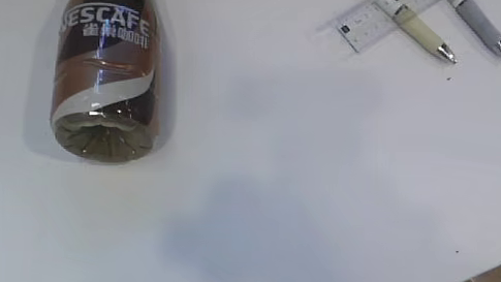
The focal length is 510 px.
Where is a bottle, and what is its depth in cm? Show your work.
Position in the image: (103, 120)
Endpoints: (56, 72), (158, 75)
Size in pixels = sqrt((158 - 56)**2 + (75 - 72)**2) = 102 px
True size ~ 5.4 cm
Distance = focal length * true size / size in pixels = 510 * 5.4 / 102 = 27.0 cm
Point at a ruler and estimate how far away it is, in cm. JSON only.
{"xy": [366, 23], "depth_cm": 36.5}
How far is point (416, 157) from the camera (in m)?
0.346
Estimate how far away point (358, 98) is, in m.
0.351
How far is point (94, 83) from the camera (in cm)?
26.1
